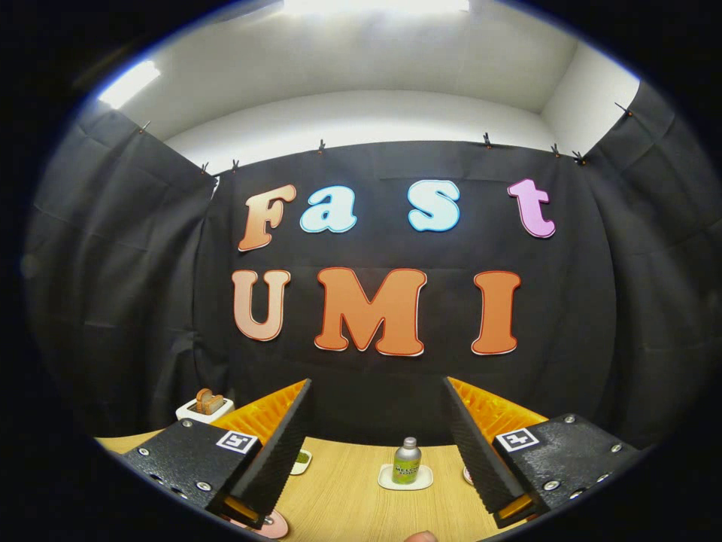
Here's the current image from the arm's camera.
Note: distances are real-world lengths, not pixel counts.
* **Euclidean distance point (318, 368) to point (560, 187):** 125.5 cm
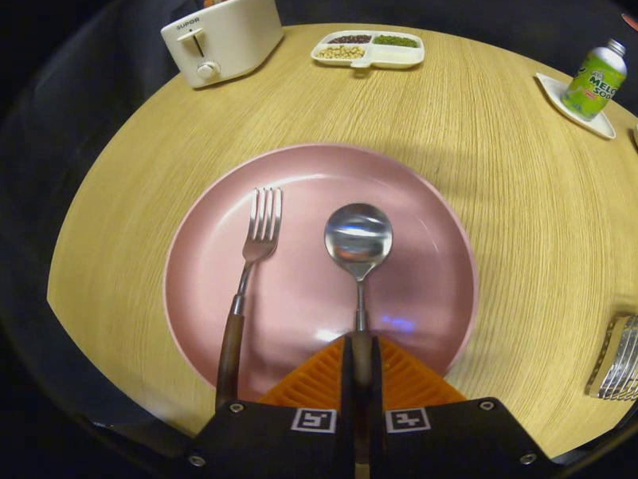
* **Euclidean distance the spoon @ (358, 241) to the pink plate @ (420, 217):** 5.0 cm
